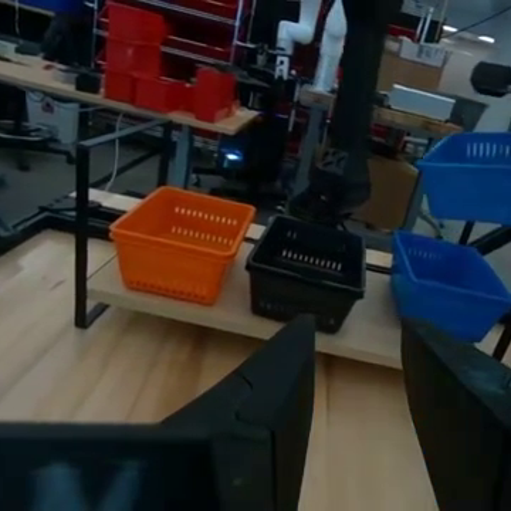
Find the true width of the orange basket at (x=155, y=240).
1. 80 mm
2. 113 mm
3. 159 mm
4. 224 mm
2. 113 mm
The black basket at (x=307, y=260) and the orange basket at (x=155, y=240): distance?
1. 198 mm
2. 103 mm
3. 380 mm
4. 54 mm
1. 198 mm
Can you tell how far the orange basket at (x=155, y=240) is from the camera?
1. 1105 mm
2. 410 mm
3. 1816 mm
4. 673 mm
2. 410 mm
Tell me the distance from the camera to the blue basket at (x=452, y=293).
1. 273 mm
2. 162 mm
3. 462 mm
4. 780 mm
3. 462 mm
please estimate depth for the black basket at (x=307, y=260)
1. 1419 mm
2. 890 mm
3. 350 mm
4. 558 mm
4. 558 mm
